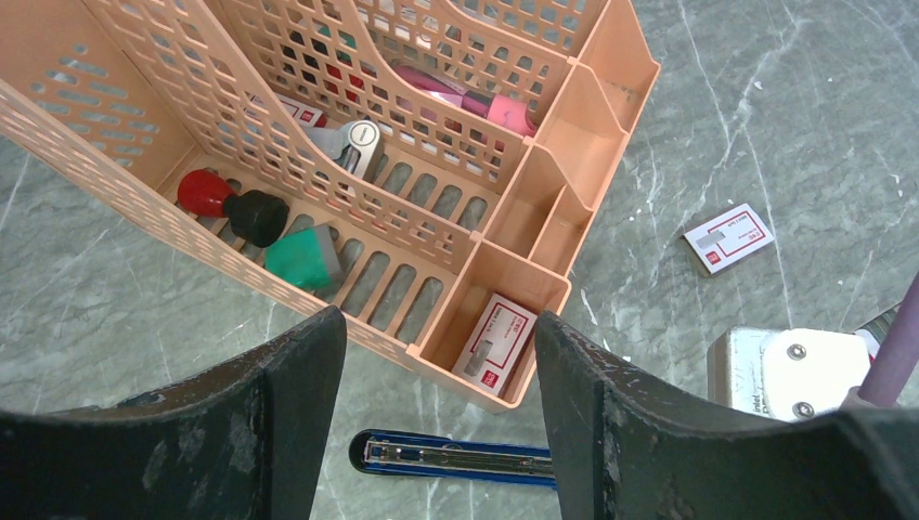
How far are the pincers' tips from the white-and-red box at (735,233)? Close to 0.337 meters.
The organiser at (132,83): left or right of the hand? Should be left.
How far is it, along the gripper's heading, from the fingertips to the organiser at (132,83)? About 0.206 meters.
